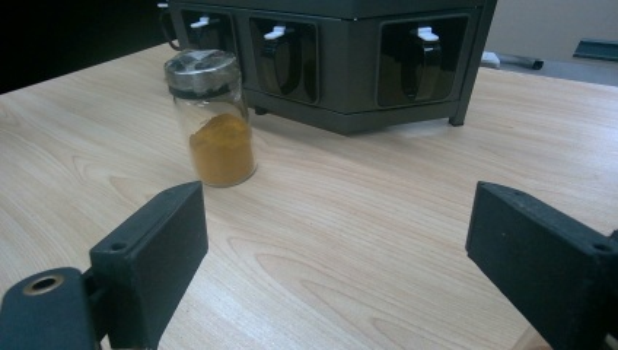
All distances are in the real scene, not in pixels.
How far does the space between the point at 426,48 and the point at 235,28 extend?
0.20 meters

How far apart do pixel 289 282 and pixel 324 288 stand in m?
0.02

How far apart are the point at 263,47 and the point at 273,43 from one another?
12 millimetres

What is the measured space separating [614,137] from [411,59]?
0.776 ft

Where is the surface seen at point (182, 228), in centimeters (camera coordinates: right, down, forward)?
(-3.2, 1.3, 8.1)

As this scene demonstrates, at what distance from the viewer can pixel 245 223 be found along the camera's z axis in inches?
10.03

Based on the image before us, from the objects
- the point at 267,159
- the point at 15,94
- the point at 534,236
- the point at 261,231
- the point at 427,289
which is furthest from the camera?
the point at 15,94

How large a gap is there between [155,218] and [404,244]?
19.6 centimetres

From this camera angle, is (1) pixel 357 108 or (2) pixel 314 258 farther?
(1) pixel 357 108

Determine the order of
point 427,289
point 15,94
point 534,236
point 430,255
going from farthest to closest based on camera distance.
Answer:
point 15,94 → point 430,255 → point 427,289 → point 534,236

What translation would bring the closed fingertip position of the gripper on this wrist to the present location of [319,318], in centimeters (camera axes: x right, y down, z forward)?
(-0.2, 7.7, 7.8)

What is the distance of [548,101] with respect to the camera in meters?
0.40

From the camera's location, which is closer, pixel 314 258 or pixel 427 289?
pixel 427 289

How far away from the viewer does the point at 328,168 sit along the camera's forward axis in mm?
309

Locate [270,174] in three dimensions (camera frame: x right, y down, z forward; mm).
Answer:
(-36, -2, 304)

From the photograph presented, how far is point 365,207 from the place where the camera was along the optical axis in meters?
0.26

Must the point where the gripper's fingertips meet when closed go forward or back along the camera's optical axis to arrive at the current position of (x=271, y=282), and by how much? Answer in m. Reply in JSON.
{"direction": "forward", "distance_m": 0.099}

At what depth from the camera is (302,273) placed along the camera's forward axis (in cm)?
21.6

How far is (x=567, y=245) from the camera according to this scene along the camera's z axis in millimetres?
64

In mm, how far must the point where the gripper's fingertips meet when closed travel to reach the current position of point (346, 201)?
161

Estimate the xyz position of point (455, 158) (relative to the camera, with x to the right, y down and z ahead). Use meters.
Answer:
(0.147, -0.018, 0.313)

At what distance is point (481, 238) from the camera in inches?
3.62

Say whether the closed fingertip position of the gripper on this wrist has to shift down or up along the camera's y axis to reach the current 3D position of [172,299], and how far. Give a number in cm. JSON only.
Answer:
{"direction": "down", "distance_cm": 2.2}

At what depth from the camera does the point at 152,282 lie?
67 mm

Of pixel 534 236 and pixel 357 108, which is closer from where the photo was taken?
pixel 534 236

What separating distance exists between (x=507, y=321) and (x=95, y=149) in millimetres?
409

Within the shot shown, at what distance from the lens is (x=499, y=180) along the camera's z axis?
0.28m
